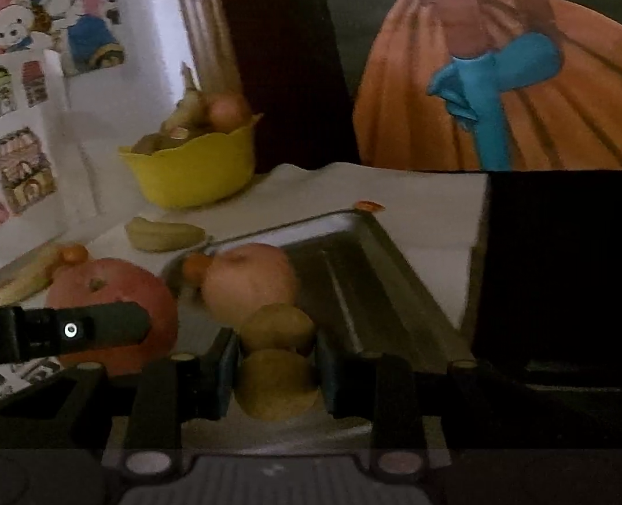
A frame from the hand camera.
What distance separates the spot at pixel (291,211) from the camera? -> 0.494 m
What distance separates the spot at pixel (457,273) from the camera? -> 0.304 m
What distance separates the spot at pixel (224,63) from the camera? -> 0.616 m
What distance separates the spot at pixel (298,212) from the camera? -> 0.490 m
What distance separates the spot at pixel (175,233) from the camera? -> 0.449 m
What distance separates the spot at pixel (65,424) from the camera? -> 0.061 m
